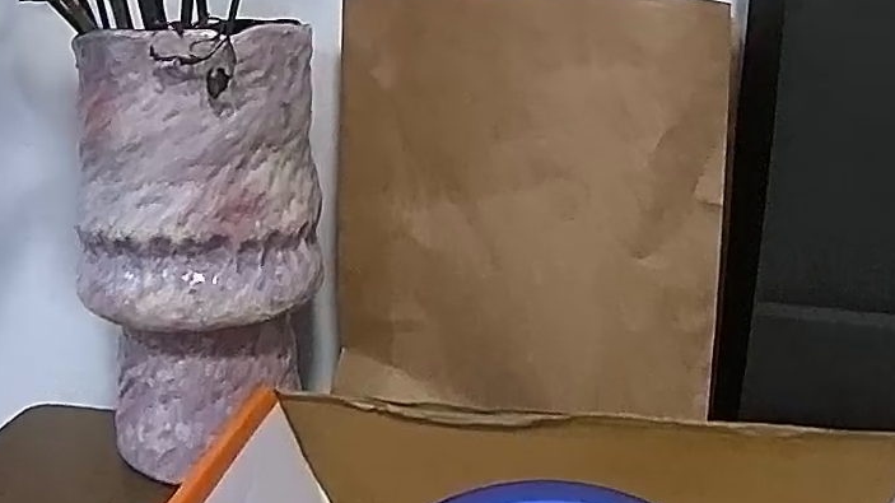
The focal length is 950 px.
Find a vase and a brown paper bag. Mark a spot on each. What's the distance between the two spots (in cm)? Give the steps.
Vase: pixel (201, 200), depth ≈ 42.0 cm
Brown paper bag: pixel (534, 143), depth ≈ 46.2 cm
Gap in the image plane ≈ 15.8 cm
Depth gap = 46.2 - 42.0 = 4.2 cm
Total distance = sqrt(gap in the image plane^2 + depth gap^2) = sqrt(15.8^2 + 4.2^2) = 16.3 cm
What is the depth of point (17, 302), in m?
0.581
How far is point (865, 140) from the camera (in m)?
0.405
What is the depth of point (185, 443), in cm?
47.5
